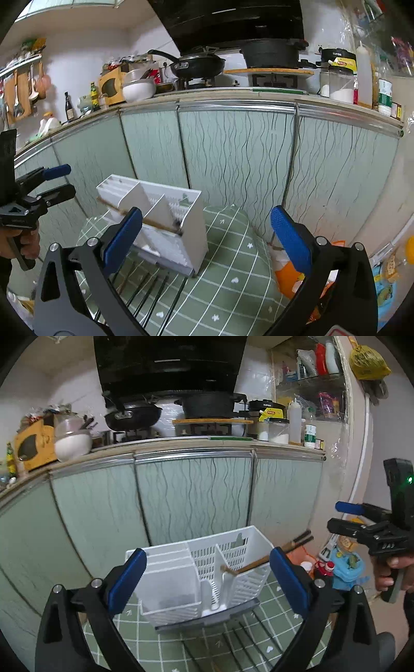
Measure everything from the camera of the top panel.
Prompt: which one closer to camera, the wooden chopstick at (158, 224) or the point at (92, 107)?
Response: wooden chopstick at (158, 224)

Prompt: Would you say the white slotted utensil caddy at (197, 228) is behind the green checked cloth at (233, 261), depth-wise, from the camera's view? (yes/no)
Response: no

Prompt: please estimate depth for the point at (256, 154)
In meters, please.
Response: 0.541

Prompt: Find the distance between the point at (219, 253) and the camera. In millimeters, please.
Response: 338

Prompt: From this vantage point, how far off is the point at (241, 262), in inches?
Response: 12.3

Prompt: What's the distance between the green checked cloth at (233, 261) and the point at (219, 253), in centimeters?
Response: 4.1

